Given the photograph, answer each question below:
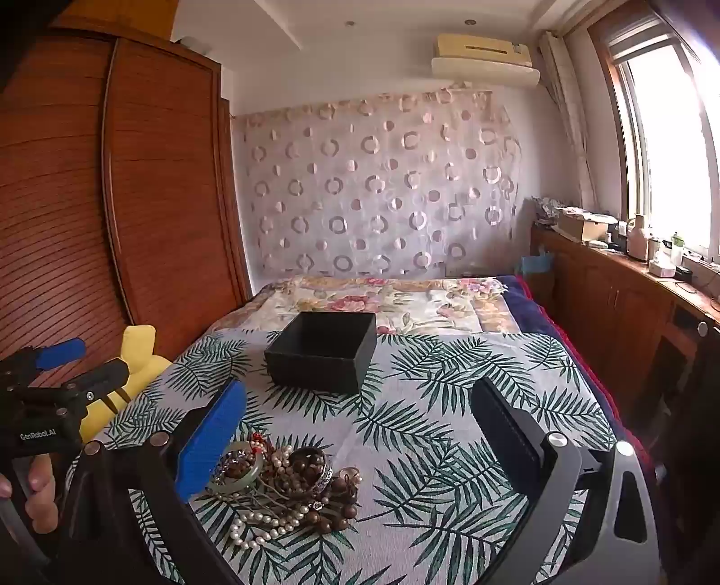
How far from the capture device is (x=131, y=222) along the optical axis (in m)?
0.72

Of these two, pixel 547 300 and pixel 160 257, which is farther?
pixel 547 300

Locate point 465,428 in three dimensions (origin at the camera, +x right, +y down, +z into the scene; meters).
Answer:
(0.116, 0.137, 0.266)

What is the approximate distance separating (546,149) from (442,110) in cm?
92.1

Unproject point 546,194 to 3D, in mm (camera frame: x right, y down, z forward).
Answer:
(1542, -900, 1771)

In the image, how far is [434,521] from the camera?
173mm

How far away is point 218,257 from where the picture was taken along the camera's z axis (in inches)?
50.53

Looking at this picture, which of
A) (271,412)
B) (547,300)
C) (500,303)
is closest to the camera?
(271,412)

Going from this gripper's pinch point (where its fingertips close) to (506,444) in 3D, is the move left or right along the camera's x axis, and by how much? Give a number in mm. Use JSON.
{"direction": "right", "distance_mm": 46}

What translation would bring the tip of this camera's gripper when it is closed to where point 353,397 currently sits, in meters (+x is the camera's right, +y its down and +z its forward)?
(-0.008, 0.083, 0.210)

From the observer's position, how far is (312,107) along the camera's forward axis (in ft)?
5.99

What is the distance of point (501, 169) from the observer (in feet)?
5.82

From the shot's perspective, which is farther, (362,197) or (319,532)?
(362,197)

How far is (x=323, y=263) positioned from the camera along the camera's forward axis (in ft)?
7.66

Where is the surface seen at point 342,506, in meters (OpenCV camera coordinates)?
(-0.015, 0.178, 0.195)

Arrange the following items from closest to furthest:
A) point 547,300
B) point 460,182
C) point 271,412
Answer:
point 271,412 < point 547,300 < point 460,182

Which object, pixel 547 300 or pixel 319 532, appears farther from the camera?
pixel 547 300

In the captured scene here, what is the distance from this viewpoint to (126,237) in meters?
0.70

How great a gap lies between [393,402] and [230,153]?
2.47 metres

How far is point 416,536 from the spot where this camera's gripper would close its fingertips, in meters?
0.16

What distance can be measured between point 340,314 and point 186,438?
1.228ft

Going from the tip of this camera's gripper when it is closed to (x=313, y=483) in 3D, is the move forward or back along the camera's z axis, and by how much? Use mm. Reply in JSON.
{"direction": "forward", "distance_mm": 77}

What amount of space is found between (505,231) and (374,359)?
79.68 inches

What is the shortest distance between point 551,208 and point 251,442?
88.80 inches

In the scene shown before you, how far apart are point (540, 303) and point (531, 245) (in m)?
0.58

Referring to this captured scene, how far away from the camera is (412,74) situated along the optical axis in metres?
1.60

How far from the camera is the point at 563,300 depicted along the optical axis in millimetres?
1478
